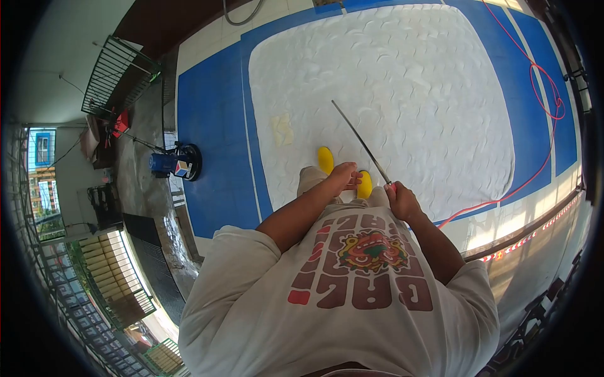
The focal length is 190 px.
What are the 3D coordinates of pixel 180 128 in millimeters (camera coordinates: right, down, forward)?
(-1375, -344, 1841)

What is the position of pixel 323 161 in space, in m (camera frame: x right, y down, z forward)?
(0.131, 0.021, 1.207)

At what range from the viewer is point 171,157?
148.0 cm

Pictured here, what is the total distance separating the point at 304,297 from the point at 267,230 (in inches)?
7.53

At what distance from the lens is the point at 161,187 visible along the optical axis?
1974mm

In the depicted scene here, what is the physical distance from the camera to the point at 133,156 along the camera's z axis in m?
2.24

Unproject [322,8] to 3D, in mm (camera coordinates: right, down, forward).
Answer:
(175, -1284, 1274)

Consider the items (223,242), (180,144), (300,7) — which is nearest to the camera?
(223,242)

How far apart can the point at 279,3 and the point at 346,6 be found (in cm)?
64.0

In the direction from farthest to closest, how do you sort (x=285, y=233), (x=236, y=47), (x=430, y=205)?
1. (x=236, y=47)
2. (x=430, y=205)
3. (x=285, y=233)

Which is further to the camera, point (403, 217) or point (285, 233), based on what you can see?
point (403, 217)

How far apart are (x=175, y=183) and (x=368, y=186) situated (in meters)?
6.66

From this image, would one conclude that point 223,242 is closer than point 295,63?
Yes

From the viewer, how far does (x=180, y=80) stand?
1.80 m

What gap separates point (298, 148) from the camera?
1372mm

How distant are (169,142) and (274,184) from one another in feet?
4.93

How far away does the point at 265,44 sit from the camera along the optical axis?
1.42 meters

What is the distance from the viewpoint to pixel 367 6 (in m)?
1.16

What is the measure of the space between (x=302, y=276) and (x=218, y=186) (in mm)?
1654

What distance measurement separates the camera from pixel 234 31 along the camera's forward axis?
1.55 meters

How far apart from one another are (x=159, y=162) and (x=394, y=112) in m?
1.91

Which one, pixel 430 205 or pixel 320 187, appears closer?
pixel 320 187

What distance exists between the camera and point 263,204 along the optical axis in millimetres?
1527
